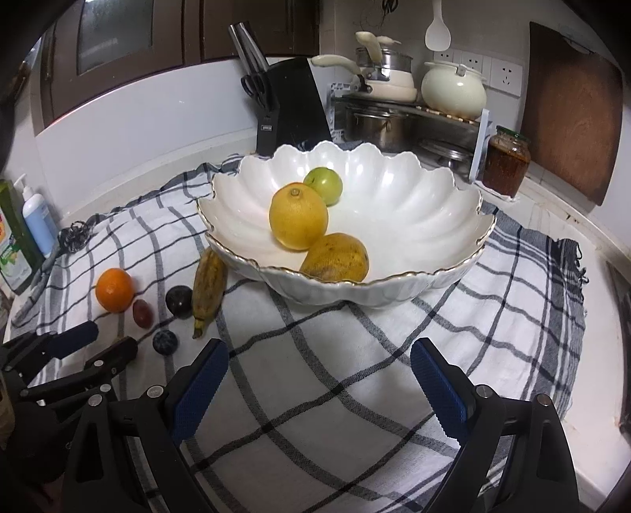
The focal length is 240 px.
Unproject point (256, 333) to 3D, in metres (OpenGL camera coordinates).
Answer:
(-0.048, -0.047, -0.176)

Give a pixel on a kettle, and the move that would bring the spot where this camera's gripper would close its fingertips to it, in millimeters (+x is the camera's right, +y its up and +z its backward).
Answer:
[454,89], offset (280, 416, -212)

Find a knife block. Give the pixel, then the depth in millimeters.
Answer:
(290, 107), 415 millimeters

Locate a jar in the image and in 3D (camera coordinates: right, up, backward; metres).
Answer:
[507,162], at (0.375, 0.217, -0.340)

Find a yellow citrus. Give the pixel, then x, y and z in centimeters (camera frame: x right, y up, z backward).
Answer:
[299,217], at (-1.6, 4.4, -19.4)

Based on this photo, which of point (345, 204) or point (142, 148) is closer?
point (345, 204)

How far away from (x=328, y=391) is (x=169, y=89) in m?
0.57

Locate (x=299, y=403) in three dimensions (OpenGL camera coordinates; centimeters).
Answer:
(-1.3, -8.3, -13.8)

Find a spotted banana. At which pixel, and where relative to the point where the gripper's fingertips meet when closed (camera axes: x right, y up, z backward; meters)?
[209, 288], offset (-0.087, 0.023, -0.047)

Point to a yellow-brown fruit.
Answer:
[335, 257]

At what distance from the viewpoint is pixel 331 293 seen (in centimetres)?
13.6

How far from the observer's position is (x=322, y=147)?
12.63 inches

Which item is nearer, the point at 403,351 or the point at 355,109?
the point at 403,351

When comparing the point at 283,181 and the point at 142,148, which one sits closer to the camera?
the point at 283,181

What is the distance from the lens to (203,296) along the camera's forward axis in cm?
17.0

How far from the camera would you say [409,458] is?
109 millimetres

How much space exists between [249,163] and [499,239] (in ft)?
1.14

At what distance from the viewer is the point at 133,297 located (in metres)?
0.20

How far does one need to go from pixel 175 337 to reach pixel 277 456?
11.5cm

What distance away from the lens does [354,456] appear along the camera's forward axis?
112 millimetres

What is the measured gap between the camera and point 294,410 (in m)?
0.13

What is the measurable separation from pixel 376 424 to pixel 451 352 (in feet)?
0.26

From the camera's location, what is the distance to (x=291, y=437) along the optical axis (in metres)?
0.12
